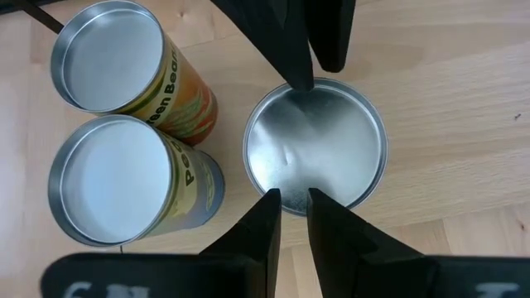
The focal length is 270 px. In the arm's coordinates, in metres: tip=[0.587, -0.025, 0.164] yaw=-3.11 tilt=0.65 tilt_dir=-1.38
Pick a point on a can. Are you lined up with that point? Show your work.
Can: at (315, 145)
Going straight down, the gripper lands at: (293, 202)
Error right in the picture ≈ 0.012 m
Error up in the picture ≈ 0.027 m
Picture right, in the arm's axes = (cos(yaw), sin(yaw)) = (cos(-3.11), sin(-3.11)) = (-1.000, -0.032)
Picture up, in the arm's axes = (-sin(yaw), cos(yaw)) = (0.032, -1.000)
Move = error right × picture right + error up × picture up = 0.012 × (-1.000, -0.032) + 0.027 × (0.032, -1.000) = (-0.011, -0.027) m
Target = tip + move = (0.587, -0.025) + (-0.011, -0.027) = (0.576, -0.052) m
Length of the move = √((-0.011)² + (-0.027)²) = 0.029 m
Lined up (within 0.02 m)? 0.029 ≥ 0.02, so no
